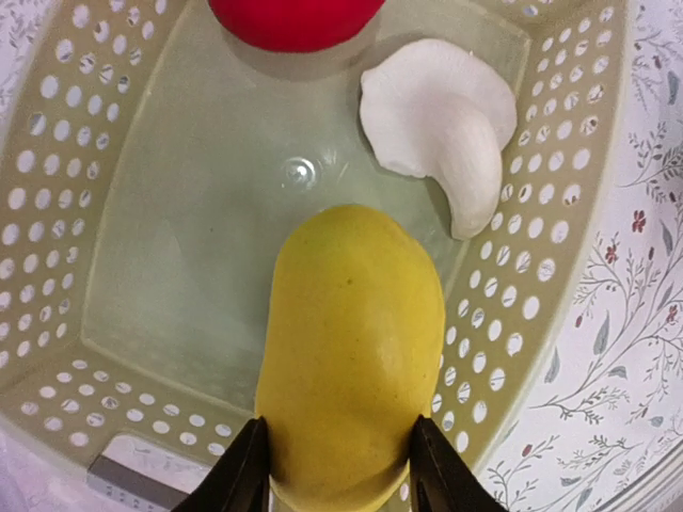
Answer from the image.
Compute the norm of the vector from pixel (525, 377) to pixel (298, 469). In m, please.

0.080

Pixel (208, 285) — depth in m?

0.179

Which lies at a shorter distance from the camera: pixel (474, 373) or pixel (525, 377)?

pixel (525, 377)

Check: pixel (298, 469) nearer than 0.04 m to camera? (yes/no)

No.

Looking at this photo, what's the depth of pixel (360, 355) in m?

0.079

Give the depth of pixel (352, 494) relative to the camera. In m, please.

0.081

